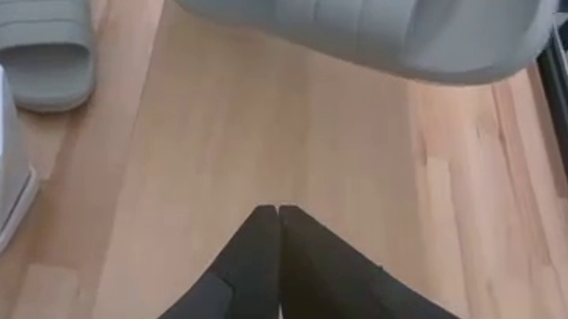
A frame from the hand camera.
Prompt: Out of the point at (x=155, y=149) and the point at (x=43, y=132), which one is the farther away?
Response: the point at (x=43, y=132)

Prompt: distance the point at (x=337, y=221) and the point at (x=171, y=155)
Answer in cm.
Response: 11.5 cm

Prompt: Checking: how far is the point at (x=33, y=155) from the point at (x=155, y=149)? Answer in cm.
Response: 20.0 cm

Prompt: Say whether the point at (x=271, y=146) is located less than 80 cm from the camera that shot this. True or false?
Response: true

Prompt: Does the point at (x=171, y=155) or the point at (x=33, y=155) sit farther from the camera?
Response: the point at (x=33, y=155)

Prompt: From where this photo was taken, how far away is the point at (x=2, y=285)? Answer in cm.
Response: 40.3 cm

Prompt: Checking: how far is the point at (x=337, y=221) from my camera right now? Answer in cm.
Response: 33.1 cm

